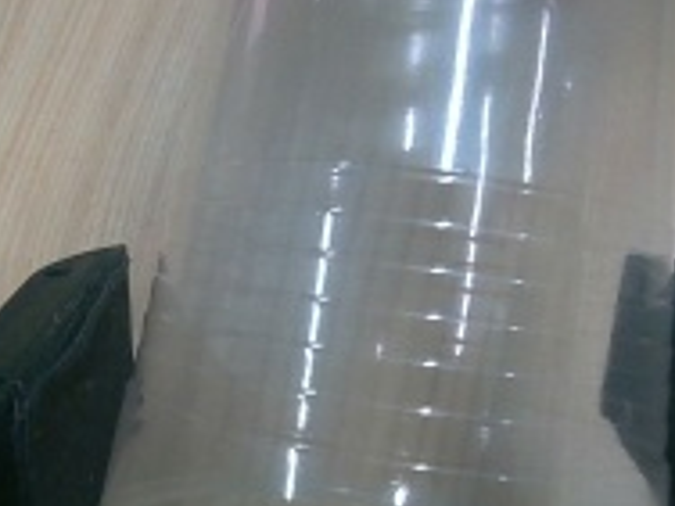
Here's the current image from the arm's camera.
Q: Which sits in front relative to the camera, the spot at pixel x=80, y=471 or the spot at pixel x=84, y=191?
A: the spot at pixel x=80, y=471
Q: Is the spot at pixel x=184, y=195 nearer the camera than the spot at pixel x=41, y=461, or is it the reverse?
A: the spot at pixel x=41, y=461
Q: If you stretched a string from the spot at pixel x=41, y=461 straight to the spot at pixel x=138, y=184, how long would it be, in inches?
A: 5.0 inches
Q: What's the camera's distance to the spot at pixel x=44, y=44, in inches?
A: 8.5 inches
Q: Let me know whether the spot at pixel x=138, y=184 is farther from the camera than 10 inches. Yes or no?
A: no
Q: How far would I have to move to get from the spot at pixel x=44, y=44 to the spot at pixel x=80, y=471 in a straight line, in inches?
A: 6.5 inches
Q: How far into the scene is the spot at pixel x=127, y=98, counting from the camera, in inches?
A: 7.9 inches
